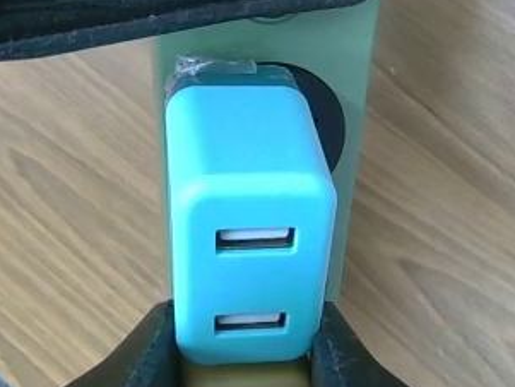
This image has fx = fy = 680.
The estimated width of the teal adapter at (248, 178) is 2.6 cm.
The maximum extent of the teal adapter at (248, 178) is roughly 5.3 cm.
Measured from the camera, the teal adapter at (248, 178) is 10.4 cm away.
